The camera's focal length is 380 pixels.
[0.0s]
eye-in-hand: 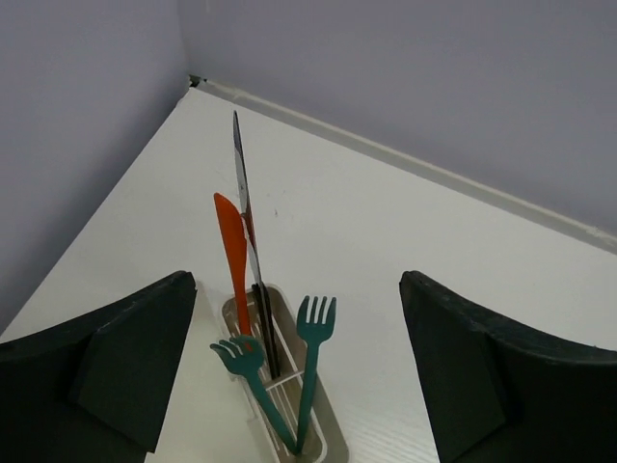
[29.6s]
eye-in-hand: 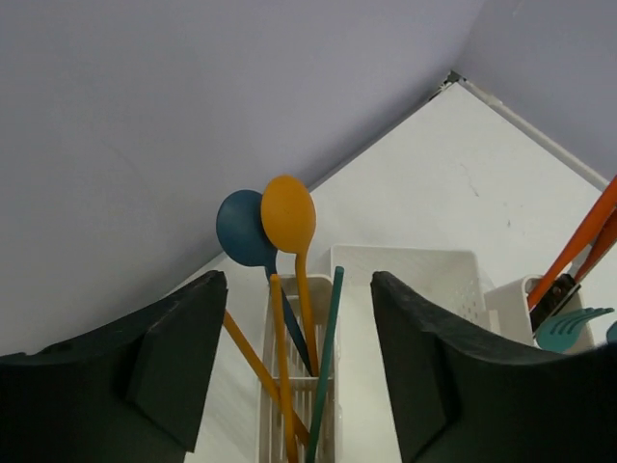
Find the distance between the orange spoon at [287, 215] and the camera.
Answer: around 20.6 cm
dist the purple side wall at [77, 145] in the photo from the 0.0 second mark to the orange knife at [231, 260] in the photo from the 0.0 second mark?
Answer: around 27.9 cm
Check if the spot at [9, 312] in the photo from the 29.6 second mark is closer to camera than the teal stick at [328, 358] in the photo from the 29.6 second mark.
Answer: no
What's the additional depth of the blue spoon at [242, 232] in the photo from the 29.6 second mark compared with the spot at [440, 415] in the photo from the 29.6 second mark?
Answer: around 13.0 cm
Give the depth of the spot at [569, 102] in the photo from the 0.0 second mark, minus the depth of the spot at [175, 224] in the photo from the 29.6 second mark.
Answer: 7.7 cm
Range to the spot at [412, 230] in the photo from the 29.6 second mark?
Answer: around 42.2 cm
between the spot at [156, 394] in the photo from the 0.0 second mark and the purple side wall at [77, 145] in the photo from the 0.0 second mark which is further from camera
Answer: the purple side wall at [77, 145] in the photo from the 0.0 second mark
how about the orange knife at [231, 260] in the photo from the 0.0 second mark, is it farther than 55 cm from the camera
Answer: no
